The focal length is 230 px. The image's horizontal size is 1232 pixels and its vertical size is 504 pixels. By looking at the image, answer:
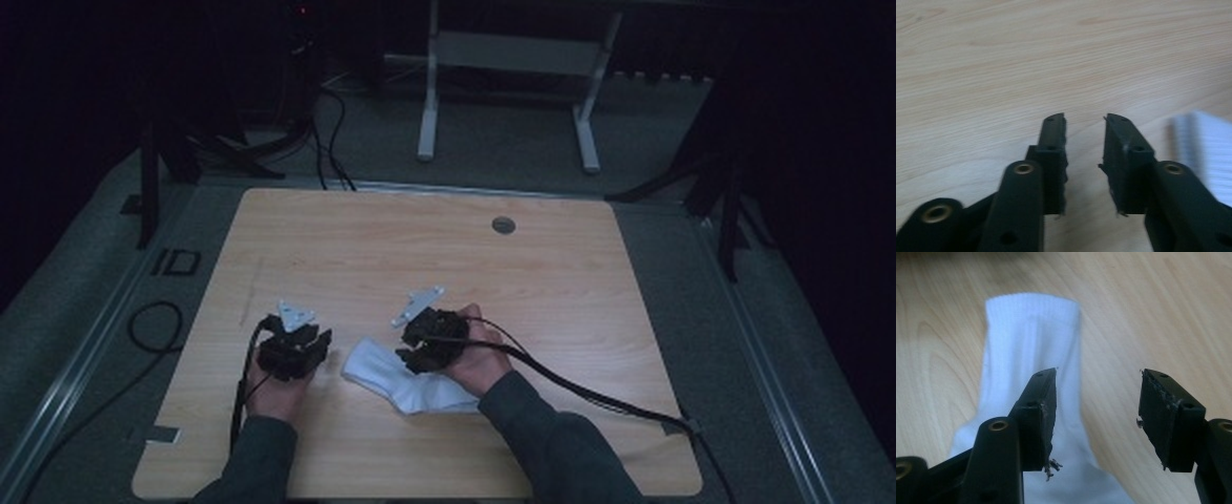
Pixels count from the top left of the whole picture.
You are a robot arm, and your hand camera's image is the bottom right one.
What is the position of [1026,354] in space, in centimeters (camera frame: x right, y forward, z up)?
(-2.8, 17.5, 1.8)

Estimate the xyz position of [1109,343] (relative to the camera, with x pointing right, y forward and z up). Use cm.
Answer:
(3.8, 18.5, 2.8)

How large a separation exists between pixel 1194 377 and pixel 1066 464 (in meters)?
0.126

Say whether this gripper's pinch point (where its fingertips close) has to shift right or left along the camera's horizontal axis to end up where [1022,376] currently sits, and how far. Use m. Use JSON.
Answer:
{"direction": "left", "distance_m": 0.045}

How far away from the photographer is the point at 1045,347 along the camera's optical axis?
7.00 inches

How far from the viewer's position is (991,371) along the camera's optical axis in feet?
0.556

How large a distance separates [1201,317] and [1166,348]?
0.168ft

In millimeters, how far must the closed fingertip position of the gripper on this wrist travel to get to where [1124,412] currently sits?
69

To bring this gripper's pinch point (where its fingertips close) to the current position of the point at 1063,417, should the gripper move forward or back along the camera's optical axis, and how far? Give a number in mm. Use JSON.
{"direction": "forward", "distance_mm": 50}

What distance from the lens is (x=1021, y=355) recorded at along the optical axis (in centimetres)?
17.4

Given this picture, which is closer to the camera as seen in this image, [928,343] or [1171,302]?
[928,343]

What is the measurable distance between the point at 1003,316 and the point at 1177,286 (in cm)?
16.2

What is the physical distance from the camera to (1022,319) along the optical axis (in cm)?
18.3

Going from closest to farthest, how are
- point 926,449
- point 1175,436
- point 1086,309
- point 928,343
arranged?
point 1175,436, point 926,449, point 928,343, point 1086,309

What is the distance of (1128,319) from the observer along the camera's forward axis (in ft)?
0.635

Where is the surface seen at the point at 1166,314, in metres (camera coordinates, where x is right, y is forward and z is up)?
(0.092, 0.199, 0.057)

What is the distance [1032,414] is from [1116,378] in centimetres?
11.7

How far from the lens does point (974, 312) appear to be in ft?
0.598

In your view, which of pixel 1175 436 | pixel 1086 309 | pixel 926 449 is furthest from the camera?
pixel 1086 309

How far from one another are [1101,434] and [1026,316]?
108 millimetres

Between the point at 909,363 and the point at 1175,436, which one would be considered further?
the point at 909,363

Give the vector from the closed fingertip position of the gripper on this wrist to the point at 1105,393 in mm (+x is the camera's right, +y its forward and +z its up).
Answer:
(17, 61, -5)

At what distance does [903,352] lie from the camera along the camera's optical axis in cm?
16.9

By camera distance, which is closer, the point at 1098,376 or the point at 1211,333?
the point at 1098,376

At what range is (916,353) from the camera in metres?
0.169

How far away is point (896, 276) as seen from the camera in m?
0.185

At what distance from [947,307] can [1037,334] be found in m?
0.073
